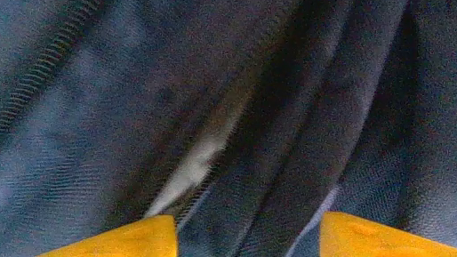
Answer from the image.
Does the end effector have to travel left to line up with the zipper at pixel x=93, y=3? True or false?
True.
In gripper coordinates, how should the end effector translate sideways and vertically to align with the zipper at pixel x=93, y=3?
Move the gripper 4.0 cm left and 5.5 cm up.
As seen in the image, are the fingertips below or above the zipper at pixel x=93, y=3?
The fingertips appear below the zipper at pixel x=93, y=3 in the image.
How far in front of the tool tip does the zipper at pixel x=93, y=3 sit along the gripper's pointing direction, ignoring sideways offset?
Estimated 2.5 cm.
